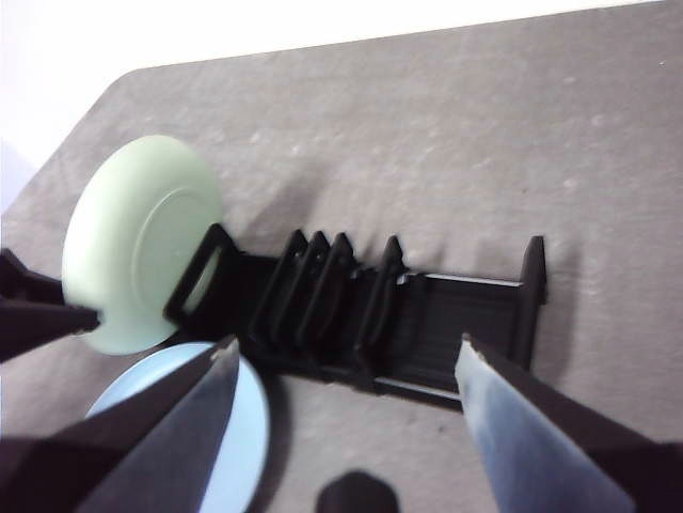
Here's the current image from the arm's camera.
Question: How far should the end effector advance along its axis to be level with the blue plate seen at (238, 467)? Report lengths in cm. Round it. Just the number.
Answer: 19

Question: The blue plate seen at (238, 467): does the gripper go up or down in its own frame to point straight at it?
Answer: down

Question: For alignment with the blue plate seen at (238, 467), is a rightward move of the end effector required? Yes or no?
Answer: no

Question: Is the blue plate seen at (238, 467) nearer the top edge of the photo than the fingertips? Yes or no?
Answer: no

